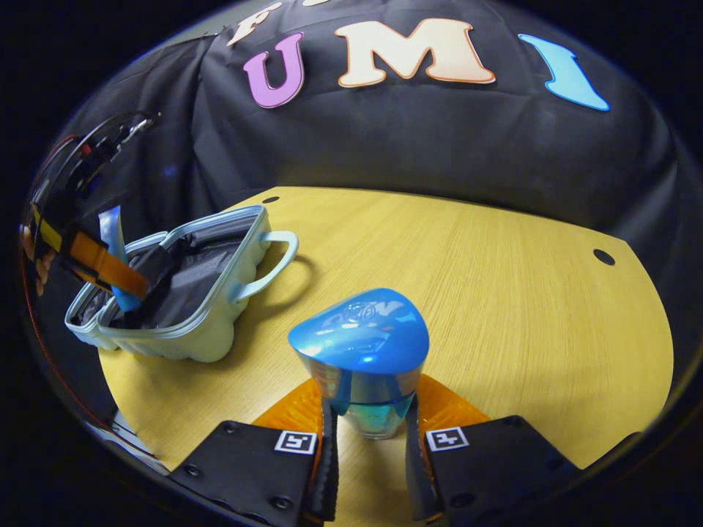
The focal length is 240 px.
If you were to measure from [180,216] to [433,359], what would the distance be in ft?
3.806

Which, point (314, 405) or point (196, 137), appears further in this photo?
point (196, 137)

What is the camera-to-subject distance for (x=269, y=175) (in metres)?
0.728

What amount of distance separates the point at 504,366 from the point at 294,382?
0.656 ft

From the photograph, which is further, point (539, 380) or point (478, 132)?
point (478, 132)

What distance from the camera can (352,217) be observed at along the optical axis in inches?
18.86

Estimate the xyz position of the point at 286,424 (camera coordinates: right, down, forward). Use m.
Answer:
(-0.030, 0.078, 0.077)

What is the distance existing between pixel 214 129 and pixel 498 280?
1079mm

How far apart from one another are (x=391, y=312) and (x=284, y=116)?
2.375 feet

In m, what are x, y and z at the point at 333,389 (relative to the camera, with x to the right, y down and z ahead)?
(-0.008, 0.055, 0.079)

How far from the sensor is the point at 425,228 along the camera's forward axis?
407 mm

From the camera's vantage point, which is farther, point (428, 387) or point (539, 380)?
point (539, 380)

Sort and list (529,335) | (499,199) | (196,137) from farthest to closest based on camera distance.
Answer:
(196,137)
(499,199)
(529,335)

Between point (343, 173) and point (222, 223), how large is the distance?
0.363m

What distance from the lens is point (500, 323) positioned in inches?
8.37

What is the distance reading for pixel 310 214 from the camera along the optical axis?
516 millimetres

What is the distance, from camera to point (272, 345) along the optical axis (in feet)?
0.756

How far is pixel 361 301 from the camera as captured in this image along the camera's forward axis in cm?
8.7

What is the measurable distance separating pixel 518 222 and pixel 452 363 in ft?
1.286

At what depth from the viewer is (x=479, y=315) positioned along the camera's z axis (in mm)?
229

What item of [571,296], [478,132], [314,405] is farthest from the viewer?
[478,132]

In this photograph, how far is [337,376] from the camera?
7.1cm

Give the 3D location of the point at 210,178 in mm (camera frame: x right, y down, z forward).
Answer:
(-657, -445, 886)
